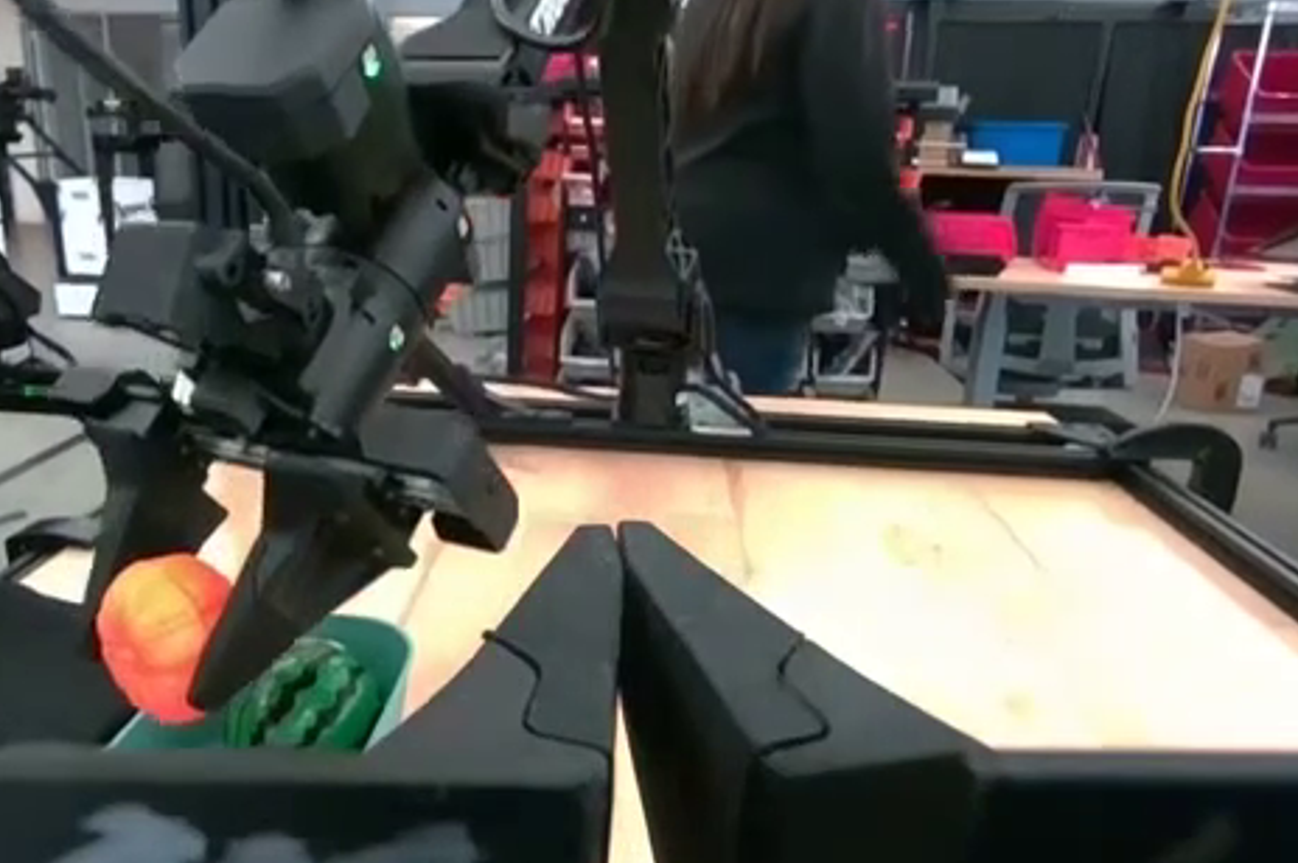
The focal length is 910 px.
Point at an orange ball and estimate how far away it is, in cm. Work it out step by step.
Location: (166, 595)
Edge pixels: (139, 708), (174, 555)
Size in the image = √((174 − 139)² + (708 − 555)²) = 157 px
True size ≈ 4.8 cm
Depth = focal length × true size ÷ size in the image = 910 × 4.8 ÷ 157 = 27.8 cm
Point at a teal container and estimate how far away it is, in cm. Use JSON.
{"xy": [379, 643], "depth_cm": 36.1}
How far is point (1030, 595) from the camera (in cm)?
52.3
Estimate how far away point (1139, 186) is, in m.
2.549
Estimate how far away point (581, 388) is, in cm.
85.1
